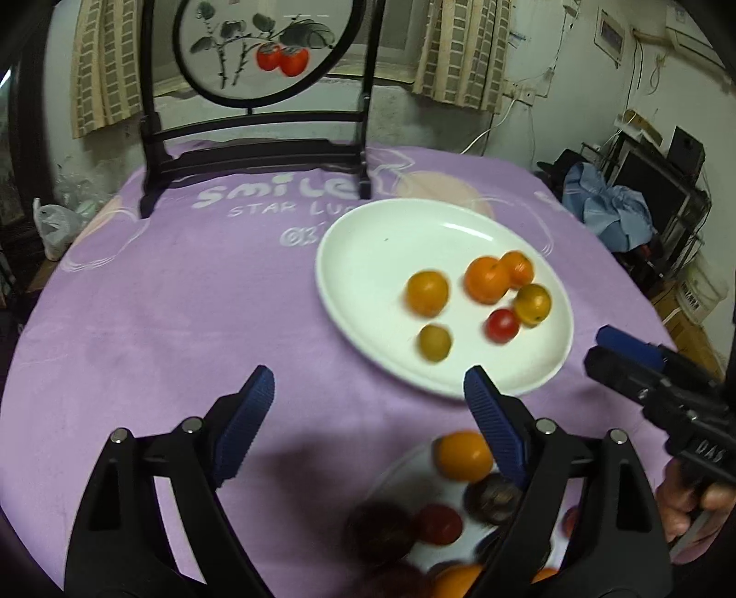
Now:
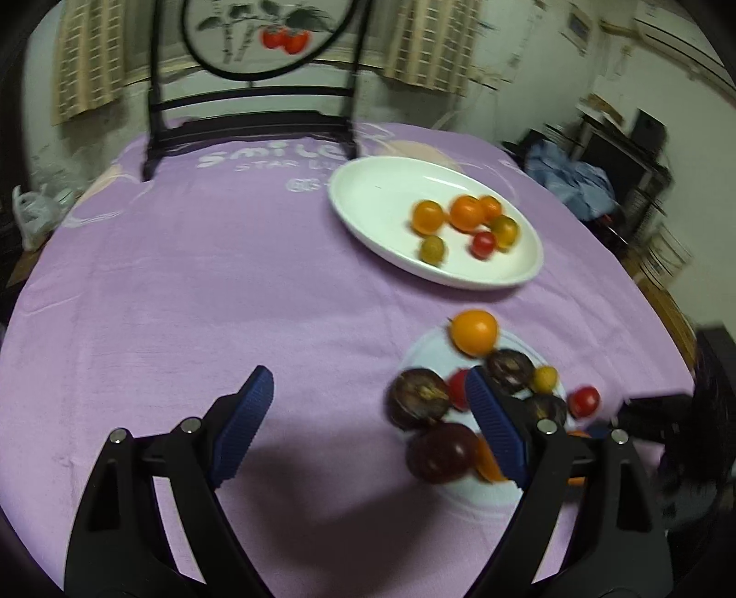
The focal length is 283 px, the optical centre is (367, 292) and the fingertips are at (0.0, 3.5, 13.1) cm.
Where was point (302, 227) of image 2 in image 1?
[284, 299]
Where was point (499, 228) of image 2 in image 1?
[526, 297]
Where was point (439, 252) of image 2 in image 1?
[441, 345]
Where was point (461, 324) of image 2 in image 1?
[450, 448]
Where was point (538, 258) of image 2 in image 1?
[570, 338]
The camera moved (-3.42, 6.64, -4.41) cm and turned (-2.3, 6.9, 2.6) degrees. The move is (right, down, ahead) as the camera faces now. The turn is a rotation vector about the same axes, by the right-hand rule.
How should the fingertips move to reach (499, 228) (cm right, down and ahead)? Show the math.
In image 1: (526, 297)
Lens distortion: too large to triangulate
Estimated depth ≈ 29.5 cm
Right of the camera ≈ 15.1 cm
Down from the camera ≈ -7.3 cm
Offset = (right, down, depth) - fingertips = (15.1, -7.3, 29.5) - (0.0, 3.5, 13.1) = (15.1, -10.8, 16.4) cm
Between the fingers? no
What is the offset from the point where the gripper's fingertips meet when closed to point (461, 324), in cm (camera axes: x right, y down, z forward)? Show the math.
In image 1: (450, 448)
Lens distortion: too large to triangulate
Estimated depth ≈ 20.3 cm
Right of the camera ≈ 7.0 cm
Down from the camera ≈ 2.4 cm
Offset = (right, down, depth) - fingertips = (7.0, 2.4, 20.3) - (0.0, 3.5, 13.1) = (7.0, -1.1, 7.2) cm
Between the fingers? no
